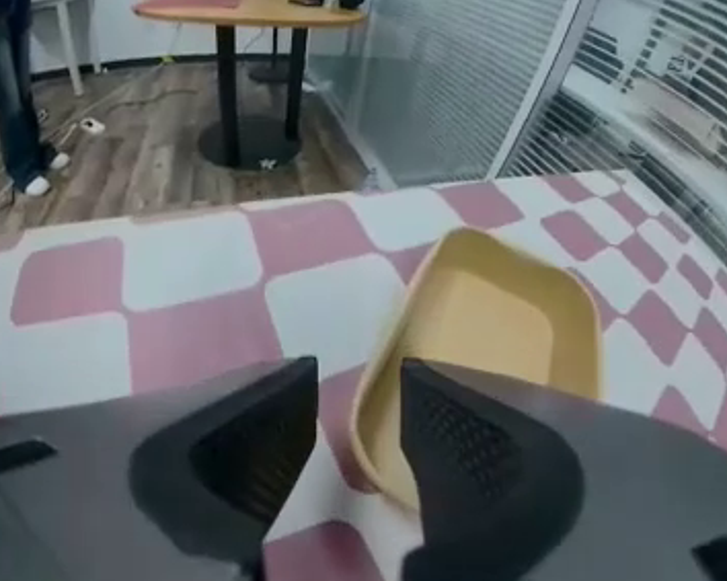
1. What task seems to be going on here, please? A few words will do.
Possibly reaching for a yellow tray
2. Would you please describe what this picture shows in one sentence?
A gripper with two dark fingers is held over a pink and white checkered surface with a yellow tray on it, in a room with a wooden floor, a round-based table and window blinds.
3. How far does the camera sit from the container at [504, 317], in cm? Just the number.
19
4. For this image, determine the depth of the spot at [95, 187]. In cm, please. Just the number.
108
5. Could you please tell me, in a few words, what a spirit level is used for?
Checking if a surface is level
6. Tell me the distance between the container at [504, 317] and the spot at [95, 187]. In cm, please. Just the number.
164
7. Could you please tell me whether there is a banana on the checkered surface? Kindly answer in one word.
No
8. What's the camera's distance to the spot at [417, 247], in cm? Just the number.
24
